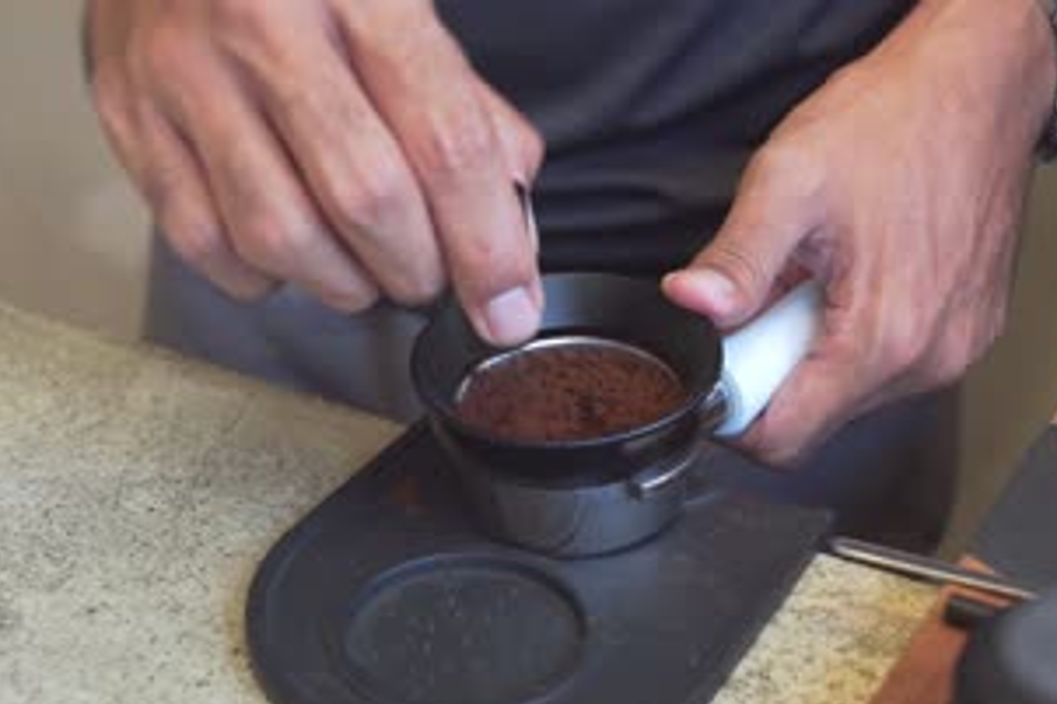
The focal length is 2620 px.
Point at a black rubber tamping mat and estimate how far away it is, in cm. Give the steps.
Pixel: (505, 628)
Edges: (253, 642), (785, 593)
Span in pixels = √((785 − 253)² + (642 − 593)²) = 534 px
Physical span ≈ 14.4 cm
Depth = focal length × physical span / span in pixels = 2620 × 14.4 / 534 = 70.7 cm
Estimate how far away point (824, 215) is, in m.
0.809
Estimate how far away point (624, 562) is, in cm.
72.5
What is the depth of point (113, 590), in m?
0.733
